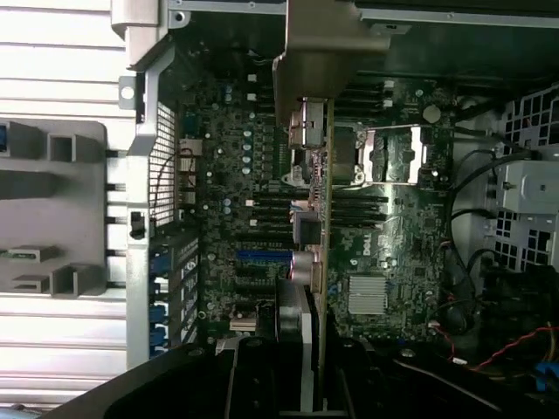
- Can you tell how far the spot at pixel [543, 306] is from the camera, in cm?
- 32.2 cm
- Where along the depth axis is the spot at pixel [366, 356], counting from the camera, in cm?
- 10.0 cm
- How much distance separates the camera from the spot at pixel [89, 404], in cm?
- 7.4 cm
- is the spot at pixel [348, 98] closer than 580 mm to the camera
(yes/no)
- Yes
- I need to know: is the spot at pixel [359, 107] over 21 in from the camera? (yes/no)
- No
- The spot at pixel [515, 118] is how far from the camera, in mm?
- 377 mm
